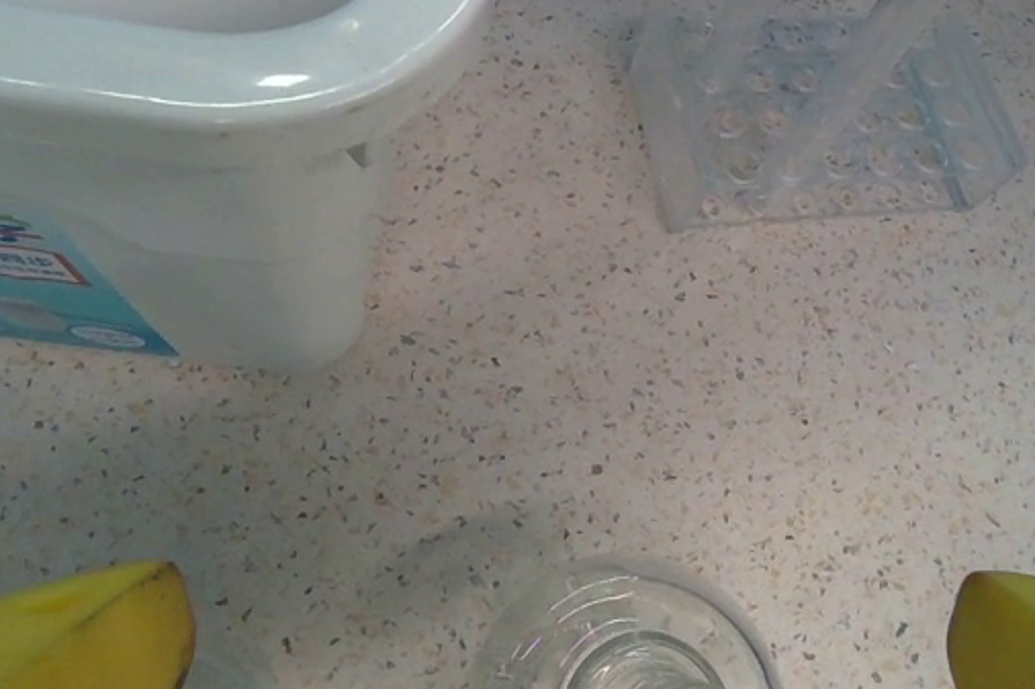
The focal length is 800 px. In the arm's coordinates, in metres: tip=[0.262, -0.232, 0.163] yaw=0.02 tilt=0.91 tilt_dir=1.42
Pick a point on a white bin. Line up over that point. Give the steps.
White bin: pixel (172, 33)
Going straight down, the gripper lands at: (457, 650)
Error right in the image: about -0.050 m
Error up in the image: about 0.059 m
Image right, in the arm's axes = (cos(yaw), sin(yaw)) = (cos(0.02), sin(0.02)) = (1.000, 0.020)
Image up, in the arm's axes = (-sin(yaw), cos(yaw)) = (-0.020, 1.000)
Move = error right * image right + error up * image up = -0.050 * (1.000, 0.020) + 0.059 * (-0.020, 1.000) = (-0.051, 0.058) m
New position = tip + move = (0.262, -0.232) + (-0.051, 0.058) = (0.211, -0.174) m
Distance to move = sqrt((-0.051)^2 + 0.058^2) = 0.077 m
Already lined up (within 0.02 m)? 0.077 >= 0.02, so no
